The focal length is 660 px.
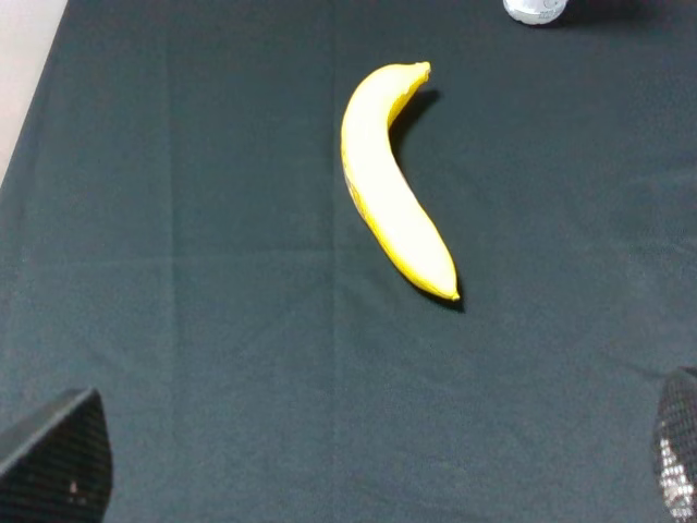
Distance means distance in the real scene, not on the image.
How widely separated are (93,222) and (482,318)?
10.26 inches

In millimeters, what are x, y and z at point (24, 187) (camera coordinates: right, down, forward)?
(-223, -48, 462)

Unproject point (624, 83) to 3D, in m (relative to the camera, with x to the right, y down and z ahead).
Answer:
(0.203, -0.128, 0.490)

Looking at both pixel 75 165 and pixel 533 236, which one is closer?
pixel 533 236

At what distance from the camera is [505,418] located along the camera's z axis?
359 millimetres

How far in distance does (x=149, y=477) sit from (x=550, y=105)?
0.361 m

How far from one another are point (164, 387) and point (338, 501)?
4.61 inches

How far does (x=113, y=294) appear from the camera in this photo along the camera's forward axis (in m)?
0.412

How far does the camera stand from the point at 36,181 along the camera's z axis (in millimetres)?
464

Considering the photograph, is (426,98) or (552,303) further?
(426,98)

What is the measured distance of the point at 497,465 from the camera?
346 millimetres

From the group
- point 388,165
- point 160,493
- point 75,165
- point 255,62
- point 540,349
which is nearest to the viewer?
point 160,493

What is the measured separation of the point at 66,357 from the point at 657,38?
1.567 feet

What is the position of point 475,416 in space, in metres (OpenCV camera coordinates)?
(0.069, 0.086, 0.361)

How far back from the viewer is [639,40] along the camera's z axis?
513mm

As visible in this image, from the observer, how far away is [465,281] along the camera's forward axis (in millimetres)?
406

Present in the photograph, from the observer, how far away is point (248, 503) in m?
0.342

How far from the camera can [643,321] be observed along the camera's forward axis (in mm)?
386

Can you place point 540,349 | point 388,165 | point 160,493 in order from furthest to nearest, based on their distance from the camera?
point 388,165, point 540,349, point 160,493

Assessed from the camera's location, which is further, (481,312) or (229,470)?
(481,312)

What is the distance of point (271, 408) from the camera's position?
14.49 inches

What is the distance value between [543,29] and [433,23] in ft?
0.282

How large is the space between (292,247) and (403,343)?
0.097 meters
